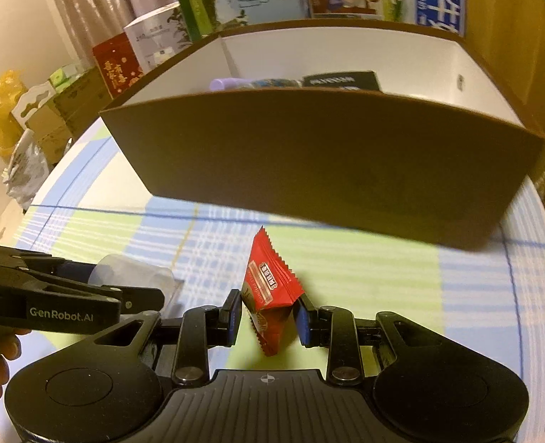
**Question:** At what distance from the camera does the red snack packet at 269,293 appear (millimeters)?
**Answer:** Roughly 120 millimeters

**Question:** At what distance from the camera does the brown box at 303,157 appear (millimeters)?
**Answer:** Roughly 169 millimeters

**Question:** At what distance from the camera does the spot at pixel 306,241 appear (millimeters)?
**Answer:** Roughly 215 millimeters

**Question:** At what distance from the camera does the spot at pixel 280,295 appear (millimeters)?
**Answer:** Roughly 116 millimeters

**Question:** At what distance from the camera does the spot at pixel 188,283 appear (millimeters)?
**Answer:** Roughly 209 millimeters

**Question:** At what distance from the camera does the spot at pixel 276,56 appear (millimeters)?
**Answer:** Roughly 338 millimeters

